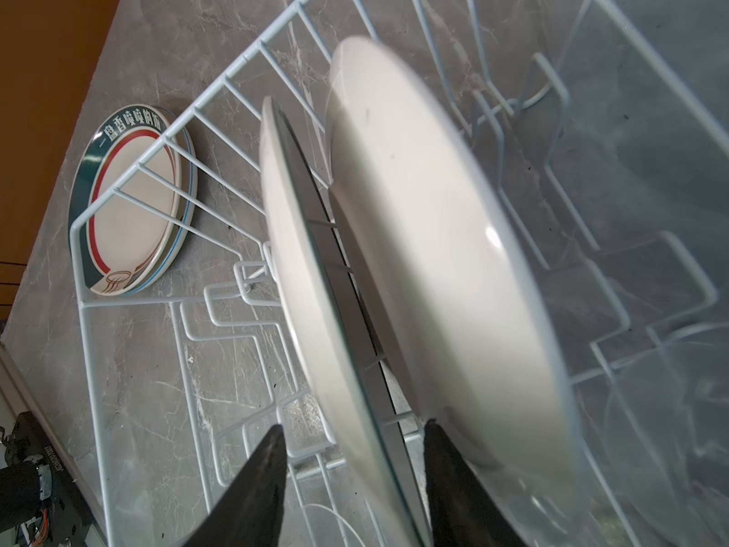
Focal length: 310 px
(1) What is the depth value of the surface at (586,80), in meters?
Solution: 0.195 meters
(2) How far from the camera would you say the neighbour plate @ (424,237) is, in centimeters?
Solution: 6.4 centimeters
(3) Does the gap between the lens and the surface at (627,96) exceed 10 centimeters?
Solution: yes
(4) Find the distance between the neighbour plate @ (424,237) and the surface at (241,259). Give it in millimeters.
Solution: 261 millimeters
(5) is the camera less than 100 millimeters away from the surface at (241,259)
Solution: no
